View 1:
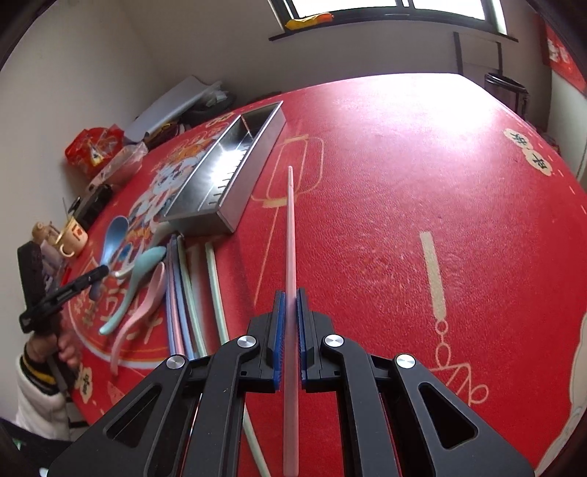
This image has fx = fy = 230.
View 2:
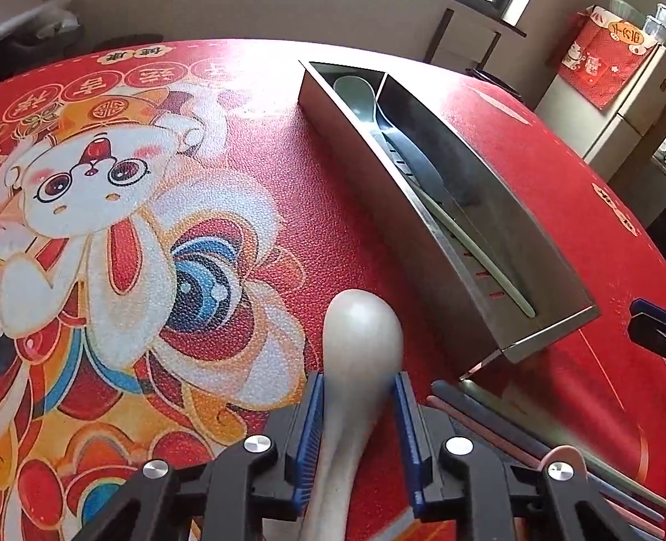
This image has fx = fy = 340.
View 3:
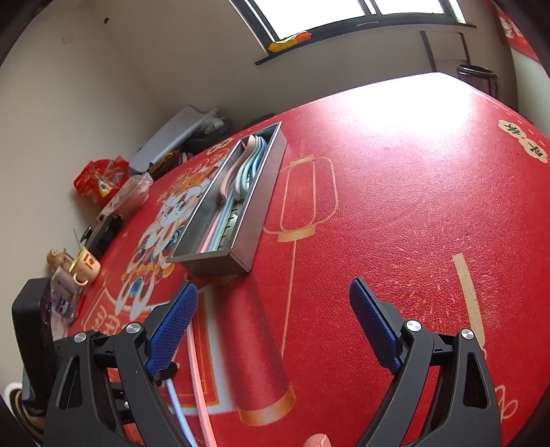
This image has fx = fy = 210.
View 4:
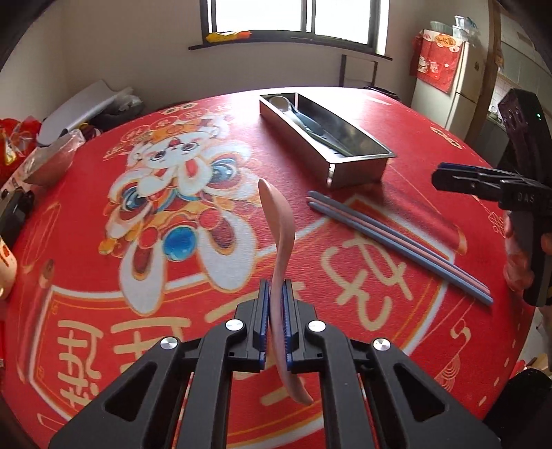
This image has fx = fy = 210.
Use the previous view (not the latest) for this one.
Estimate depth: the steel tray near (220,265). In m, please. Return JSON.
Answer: {"answer_m": 0.199}
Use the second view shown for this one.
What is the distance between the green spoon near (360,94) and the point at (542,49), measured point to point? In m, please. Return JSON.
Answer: {"answer_m": 1.897}
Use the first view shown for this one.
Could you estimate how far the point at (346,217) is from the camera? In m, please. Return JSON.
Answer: {"answer_m": 0.195}
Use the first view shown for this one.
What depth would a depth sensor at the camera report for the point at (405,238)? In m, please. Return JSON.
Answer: {"answer_m": 0.161}
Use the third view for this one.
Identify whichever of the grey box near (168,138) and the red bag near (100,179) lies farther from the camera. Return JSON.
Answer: {"answer": "grey box"}
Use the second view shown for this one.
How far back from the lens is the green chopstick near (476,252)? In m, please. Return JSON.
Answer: {"answer_m": 0.206}
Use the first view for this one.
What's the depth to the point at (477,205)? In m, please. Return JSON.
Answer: {"answer_m": 0.150}
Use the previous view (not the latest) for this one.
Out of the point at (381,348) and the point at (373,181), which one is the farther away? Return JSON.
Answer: {"answer": "point at (373,181)"}
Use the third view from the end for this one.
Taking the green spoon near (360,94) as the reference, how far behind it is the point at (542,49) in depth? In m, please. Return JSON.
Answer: {"answer_m": 1.074}
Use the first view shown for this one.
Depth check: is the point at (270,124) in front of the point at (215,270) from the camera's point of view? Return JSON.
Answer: {"answer": false}
